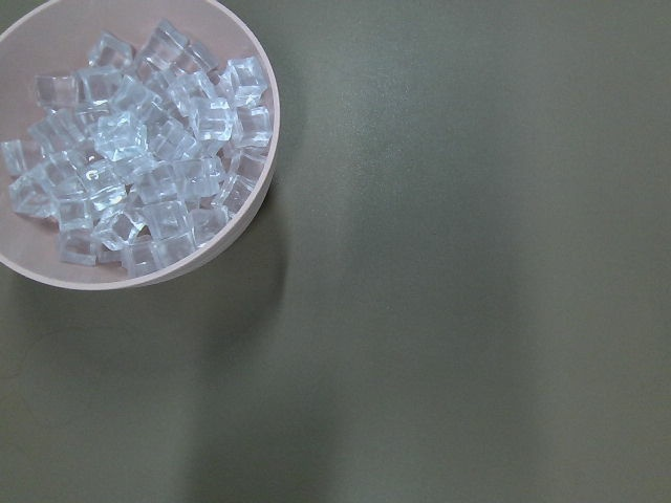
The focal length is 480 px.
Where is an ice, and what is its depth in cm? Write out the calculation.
Location: (110, 51)
Endpoints: (92, 48), (132, 52)
Span in pixels = √((132 − 92)² + (52 − 48)²) = 40 px
Physical span ≈ 2.7 cm
Depth = focal length × physical span ÷ span in pixels = 480 × 2.7 ÷ 40 = 32.4 cm
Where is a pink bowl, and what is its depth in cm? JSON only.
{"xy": [49, 39], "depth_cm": 32.2}
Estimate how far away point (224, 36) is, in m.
0.319
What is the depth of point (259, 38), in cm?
40.7
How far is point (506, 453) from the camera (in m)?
0.327
